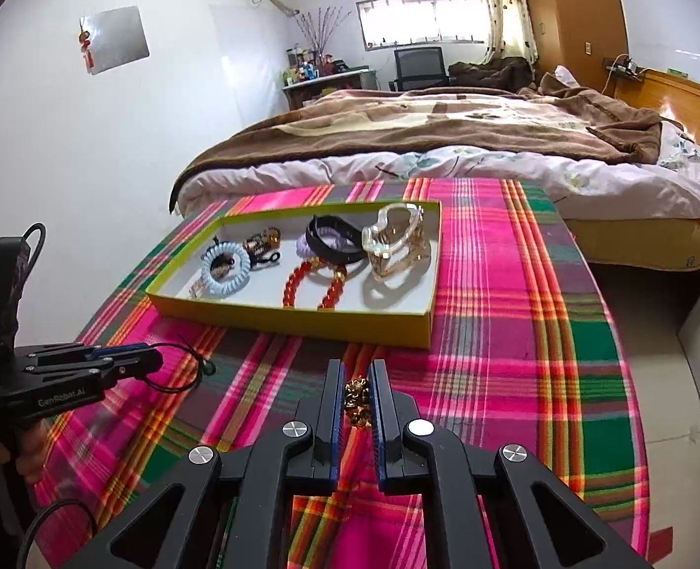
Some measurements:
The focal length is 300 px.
**Depth estimate for the small gold ornament seen at [356, 400], please. Use inches.**
4.7

**Out of the yellow-green box seen at [296, 319] and the brown blanket seen at [454, 125], which is closer in?**
yellow-green box

**How far is the green bead seen at [207, 367] from where the picture was taken (inches)?**
8.6

**Say the depth of the spot at pixel [241, 175]. Use inches.**
30.4

**For the spot at pixel [205, 114] and the spot at pixel [324, 424], whose distance to the camera is larger?**
spot at pixel [205, 114]

**Depth to the spot at pixel [429, 69], please. Use inches.**
82.2

**Checking: how far is the spot at pixel [132, 184] from my camera right now (inches)?**
46.6

**Tell me how far into the scene the spot at pixel [412, 291] sits, measured from the camera. Use inches.**
9.2

